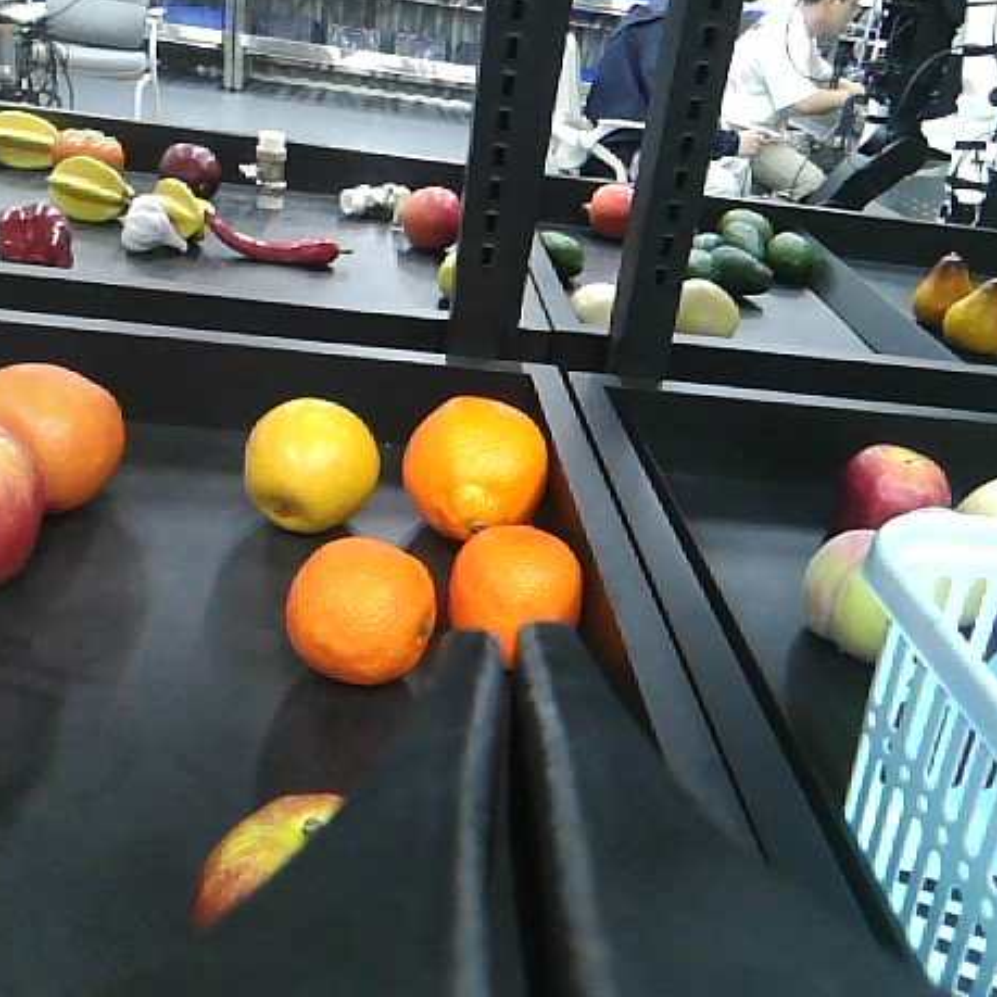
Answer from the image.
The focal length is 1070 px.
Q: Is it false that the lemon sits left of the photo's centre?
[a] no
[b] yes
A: [a] no
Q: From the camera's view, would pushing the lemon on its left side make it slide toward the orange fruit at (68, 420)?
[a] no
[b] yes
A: [a] no
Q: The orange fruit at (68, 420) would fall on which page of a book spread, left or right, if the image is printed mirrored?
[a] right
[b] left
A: [a] right
